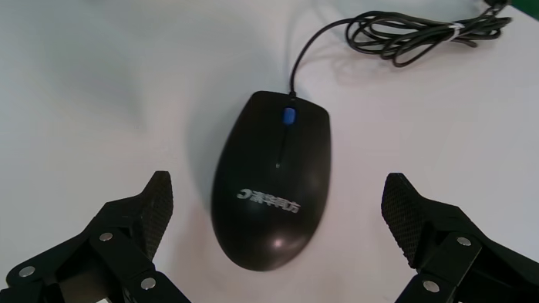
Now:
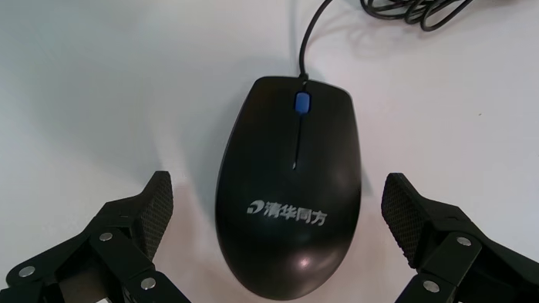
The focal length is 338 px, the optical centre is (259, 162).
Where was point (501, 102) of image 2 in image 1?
[452, 132]
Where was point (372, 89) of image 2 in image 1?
[348, 111]
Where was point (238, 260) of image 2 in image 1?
[227, 236]
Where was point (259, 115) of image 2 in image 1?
[253, 123]
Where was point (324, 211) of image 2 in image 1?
[298, 202]
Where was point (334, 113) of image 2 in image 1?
[313, 127]
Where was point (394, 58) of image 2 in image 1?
[369, 86]
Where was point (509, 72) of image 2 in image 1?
[461, 107]
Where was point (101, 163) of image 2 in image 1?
[115, 150]
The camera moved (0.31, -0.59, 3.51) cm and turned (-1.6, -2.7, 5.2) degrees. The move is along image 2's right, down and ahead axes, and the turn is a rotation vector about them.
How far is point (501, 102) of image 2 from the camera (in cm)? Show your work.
Same point in image 1: (452, 132)
Lens distortion: small
Without the rotation = (452, 132) rotated by (1.6, 2.7, -5.2) degrees = (470, 103)
Disparity in x = 470 - 501 = -31 px
Pixels from centre = 470 - 259 = 211 px
Depth = (focal length × move right - pixels from centre × move ahead) / disparity = (338 × 0.31 - 211 × 3.51) / (-31) = (104.78 - 740.61) / (-31) = -635.83 / (-31) = 20.5 cm
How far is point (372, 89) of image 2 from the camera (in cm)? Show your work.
Same point in image 1: (348, 111)
Lens distortion: small
Without the rotation = (348, 111) rotated by (1.6, 2.7, -5.2) degrees = (360, 92)
Disparity in x = 360 - 372 = -12 px
Pixels from centre = 360 - 259 = 101 px
Depth = (focal length × move right - pixels from centre × move ahead) / disparity = (338 × 0.31 - 101 × 3.51) / (-12) = (104.78 - 354.51) / (-12) = -249.73 / (-12) = 20.8 cm
